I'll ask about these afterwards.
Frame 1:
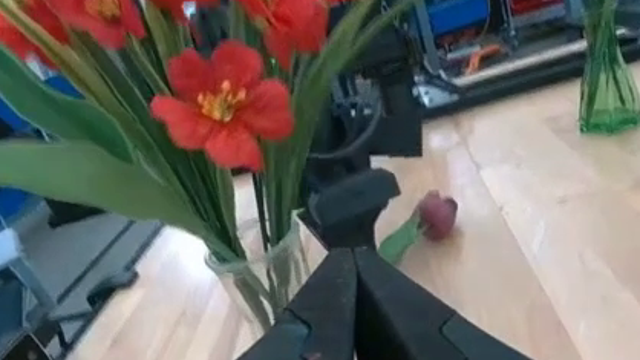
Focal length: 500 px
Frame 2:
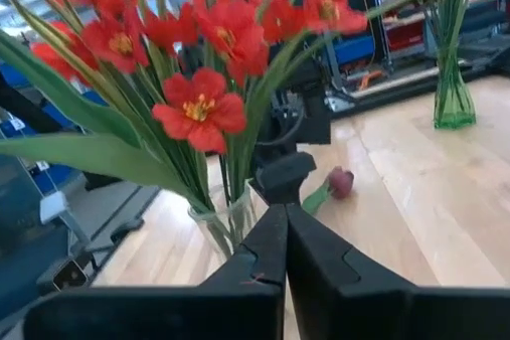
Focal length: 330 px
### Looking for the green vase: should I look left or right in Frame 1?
right

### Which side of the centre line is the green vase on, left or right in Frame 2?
right

